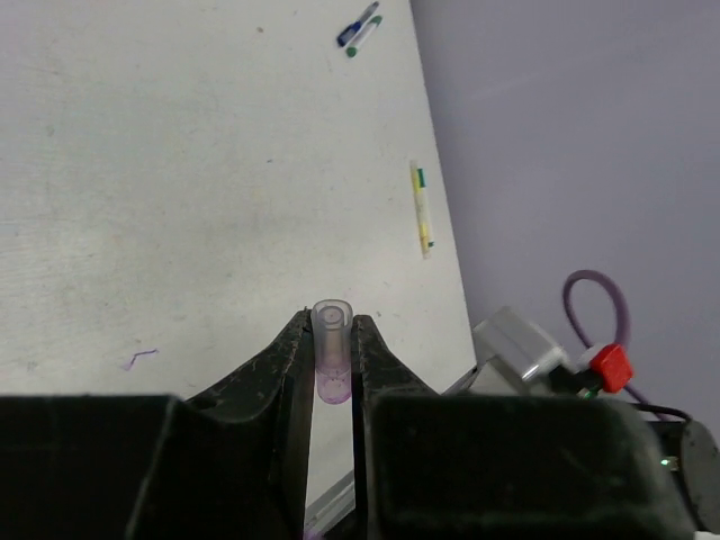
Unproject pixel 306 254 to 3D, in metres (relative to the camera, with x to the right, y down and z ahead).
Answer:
(-0.048, -0.021, 0.470)

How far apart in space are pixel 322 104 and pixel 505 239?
1.379 ft

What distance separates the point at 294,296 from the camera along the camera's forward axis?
0.446 m

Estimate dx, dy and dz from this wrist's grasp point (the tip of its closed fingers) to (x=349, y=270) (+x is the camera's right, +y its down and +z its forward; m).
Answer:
(0.003, -0.021, 0.376)

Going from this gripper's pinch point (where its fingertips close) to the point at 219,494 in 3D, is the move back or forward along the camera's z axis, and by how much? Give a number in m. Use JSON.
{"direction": "back", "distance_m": 0.098}

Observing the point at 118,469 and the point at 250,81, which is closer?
the point at 118,469

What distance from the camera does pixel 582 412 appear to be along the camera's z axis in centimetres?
3.3

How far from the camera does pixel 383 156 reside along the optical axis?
2.031ft

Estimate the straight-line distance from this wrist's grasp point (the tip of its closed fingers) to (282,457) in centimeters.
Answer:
7.7

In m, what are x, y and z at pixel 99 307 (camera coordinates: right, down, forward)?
(-0.171, 0.023, 0.298)

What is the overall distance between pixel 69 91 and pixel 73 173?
58 mm

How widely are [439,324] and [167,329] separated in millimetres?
453

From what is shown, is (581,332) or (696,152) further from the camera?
(581,332)

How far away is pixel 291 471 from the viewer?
0.084 metres

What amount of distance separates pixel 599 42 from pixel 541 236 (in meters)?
0.301

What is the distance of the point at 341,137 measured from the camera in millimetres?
546

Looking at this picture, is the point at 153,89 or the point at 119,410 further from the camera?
the point at 153,89

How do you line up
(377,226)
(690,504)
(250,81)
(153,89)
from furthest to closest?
(377,226)
(250,81)
(153,89)
(690,504)

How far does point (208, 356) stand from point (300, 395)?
0.945 feet

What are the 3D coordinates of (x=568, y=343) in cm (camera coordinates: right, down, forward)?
(36.8, 11.8, 74.5)

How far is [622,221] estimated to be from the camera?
26.47 inches

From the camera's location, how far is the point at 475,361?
78.7cm

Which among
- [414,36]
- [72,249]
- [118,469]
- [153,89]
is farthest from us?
[414,36]

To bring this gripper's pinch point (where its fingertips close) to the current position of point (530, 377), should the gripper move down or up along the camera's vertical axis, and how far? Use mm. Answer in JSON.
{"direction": "down", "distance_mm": 31}

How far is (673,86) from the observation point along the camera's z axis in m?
0.611

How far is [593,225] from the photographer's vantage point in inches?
27.38

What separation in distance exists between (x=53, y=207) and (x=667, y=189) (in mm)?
745
